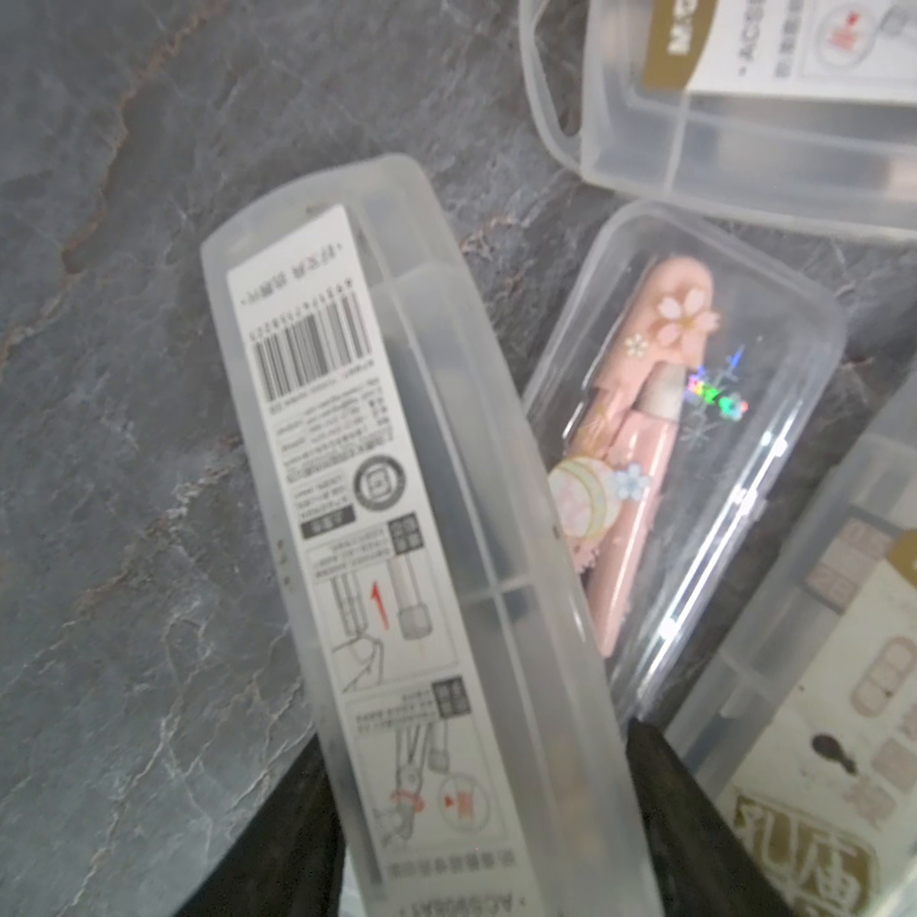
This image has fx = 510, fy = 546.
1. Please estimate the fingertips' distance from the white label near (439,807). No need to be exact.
1 in
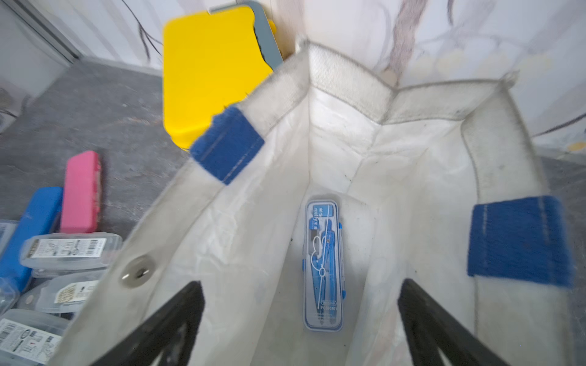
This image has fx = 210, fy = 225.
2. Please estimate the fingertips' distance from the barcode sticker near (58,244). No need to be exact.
16 in
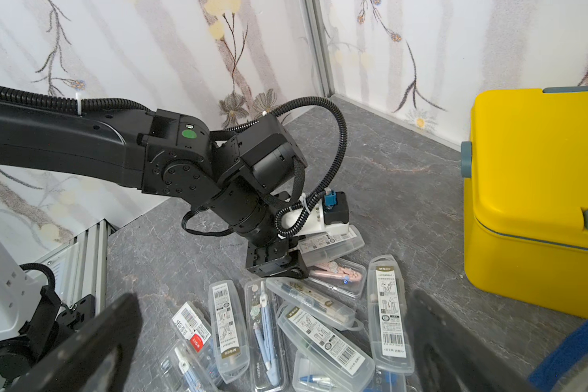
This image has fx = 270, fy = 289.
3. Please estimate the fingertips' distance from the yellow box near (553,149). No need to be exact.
14 in
